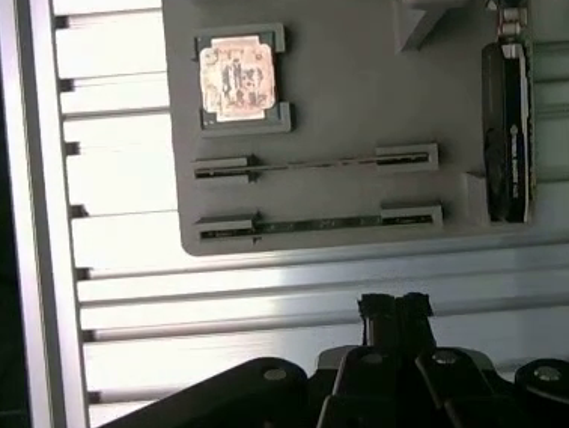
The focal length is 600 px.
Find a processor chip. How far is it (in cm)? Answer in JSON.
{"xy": [235, 64], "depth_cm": 34.8}
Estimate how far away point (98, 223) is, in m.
0.370
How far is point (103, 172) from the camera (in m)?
0.370
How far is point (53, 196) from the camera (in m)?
0.369
